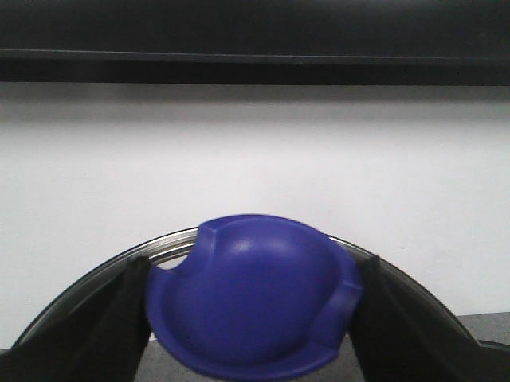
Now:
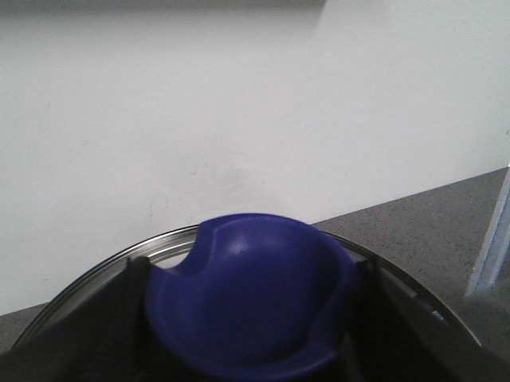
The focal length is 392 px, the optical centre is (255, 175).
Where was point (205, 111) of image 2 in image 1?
[424, 201]
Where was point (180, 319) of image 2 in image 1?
on the gripper
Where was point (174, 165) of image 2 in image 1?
[389, 241]
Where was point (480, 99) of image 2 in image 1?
out of view
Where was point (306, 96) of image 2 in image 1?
out of view
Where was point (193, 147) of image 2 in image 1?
[407, 229]
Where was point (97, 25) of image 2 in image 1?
[361, 134]
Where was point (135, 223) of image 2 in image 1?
hidden
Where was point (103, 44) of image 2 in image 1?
[362, 147]
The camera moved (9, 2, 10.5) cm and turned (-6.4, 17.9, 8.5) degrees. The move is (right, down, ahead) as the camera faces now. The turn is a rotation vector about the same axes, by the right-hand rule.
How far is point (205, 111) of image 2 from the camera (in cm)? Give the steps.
Same point in image 1: (424, 201)
Lens distortion: small
Without the rotation = (424, 201) rotated by (6.4, -17.9, -8.5) degrees = (291, 142)
Parallax in x = 291 - 205 = 86 px
Pixels from centre = 291 - 255 = 36 px
Depth = (focal length · move right - pixels from centre · move ahead) / parallax = (392 · 9 - 36 · 10.5) / 86 = (3528 - 378) / 86 = 3150 / 86 = 36.6 cm
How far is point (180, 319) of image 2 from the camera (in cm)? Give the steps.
Same point in image 1: it moves with the camera, so can't triangulate
Depth by eye ≈ 10.2 cm
